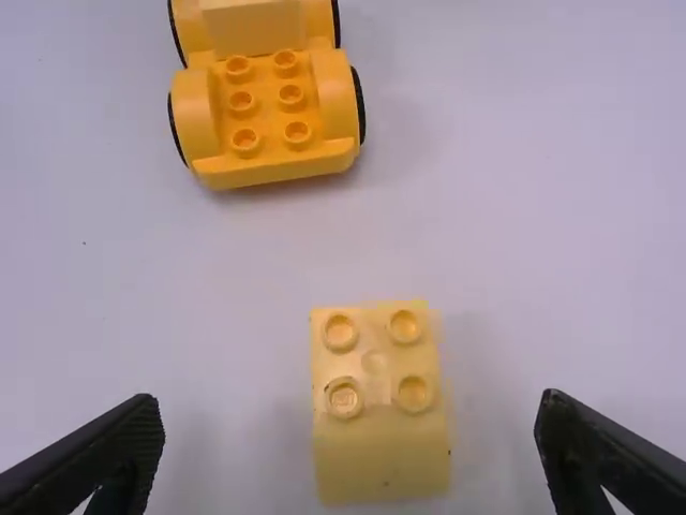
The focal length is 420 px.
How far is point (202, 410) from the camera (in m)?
0.119
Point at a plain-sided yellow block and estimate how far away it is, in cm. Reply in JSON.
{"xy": [254, 24], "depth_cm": 13.6}
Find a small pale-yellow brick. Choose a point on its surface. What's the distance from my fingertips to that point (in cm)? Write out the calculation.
Where the fingertips would meet: at (347, 416), depth ≈ 9.5 cm
Small pale-yellow brick: at (381, 402), depth ≈ 9.6 cm
Ahead = object depth - fingertip depth = 9.6 - 9.5 = 0.1 cm
Right of the fingertips ≈ 0.8 cm
Down from the fingertips ≈ -0.3 cm
Total distance = √(ahead² + right² + down²) = √(0.1² + 0.8² + (-0.3)²) = 0.9 cm
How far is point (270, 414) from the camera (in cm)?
11.8
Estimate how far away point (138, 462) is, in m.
0.086
